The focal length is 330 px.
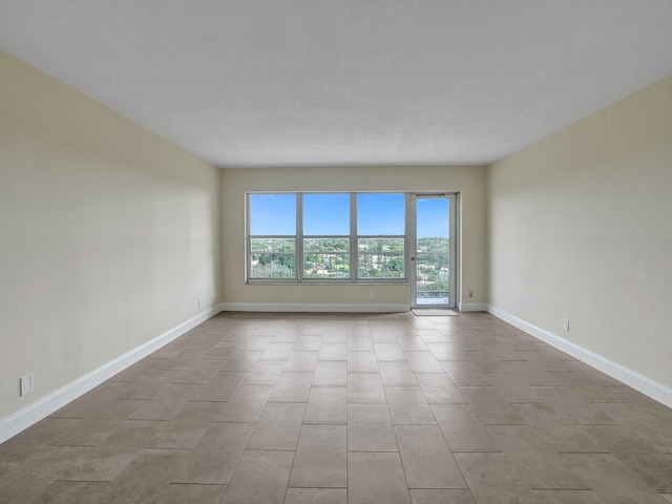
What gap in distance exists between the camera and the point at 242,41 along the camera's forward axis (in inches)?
83.4

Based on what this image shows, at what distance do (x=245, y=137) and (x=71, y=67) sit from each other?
184 cm

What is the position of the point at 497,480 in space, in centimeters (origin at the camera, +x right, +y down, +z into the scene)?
(87, 124, 180)

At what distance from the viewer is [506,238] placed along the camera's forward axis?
521 cm

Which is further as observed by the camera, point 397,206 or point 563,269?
point 397,206

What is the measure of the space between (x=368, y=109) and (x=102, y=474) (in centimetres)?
336

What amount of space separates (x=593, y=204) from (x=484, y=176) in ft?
8.70

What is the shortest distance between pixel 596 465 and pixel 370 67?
9.55 ft

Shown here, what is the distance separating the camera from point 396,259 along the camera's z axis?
20.1 ft

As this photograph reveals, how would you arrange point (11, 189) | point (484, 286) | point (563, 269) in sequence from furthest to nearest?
point (484, 286) > point (563, 269) > point (11, 189)

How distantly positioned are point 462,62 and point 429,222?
392 centimetres

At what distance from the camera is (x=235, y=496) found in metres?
1.70

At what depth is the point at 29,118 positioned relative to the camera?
7.77ft

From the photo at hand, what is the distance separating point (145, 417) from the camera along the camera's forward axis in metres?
2.46

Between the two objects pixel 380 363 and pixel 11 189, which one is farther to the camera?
pixel 380 363

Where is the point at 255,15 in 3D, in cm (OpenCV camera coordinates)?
(-45, -133, 187)

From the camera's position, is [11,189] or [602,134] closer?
[11,189]

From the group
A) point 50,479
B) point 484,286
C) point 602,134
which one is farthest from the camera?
point 484,286

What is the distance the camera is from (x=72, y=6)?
1.79 m

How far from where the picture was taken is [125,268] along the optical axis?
339 centimetres

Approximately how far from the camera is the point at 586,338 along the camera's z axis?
11.5ft

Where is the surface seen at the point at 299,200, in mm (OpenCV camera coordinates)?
(-662, -950, 6082)

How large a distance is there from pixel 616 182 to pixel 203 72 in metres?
3.72
